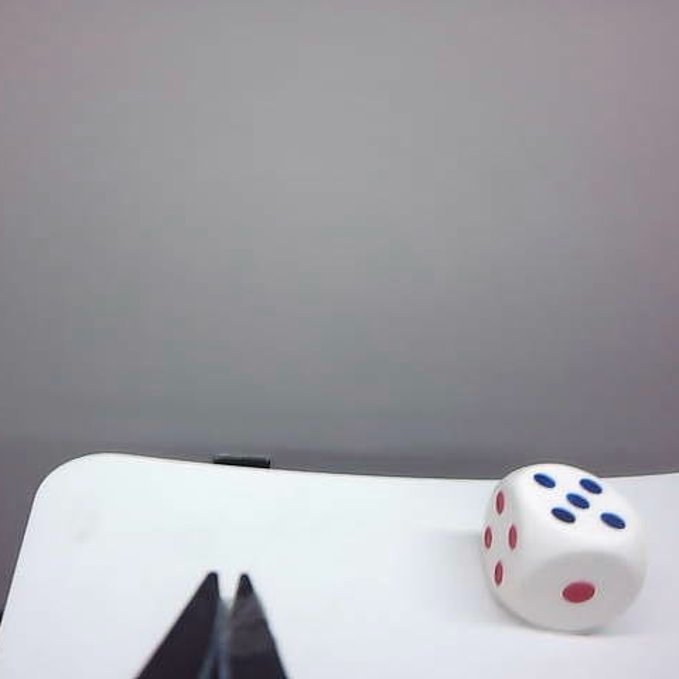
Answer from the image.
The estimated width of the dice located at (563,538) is 10.5cm.
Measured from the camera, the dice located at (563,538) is 40.8cm away.
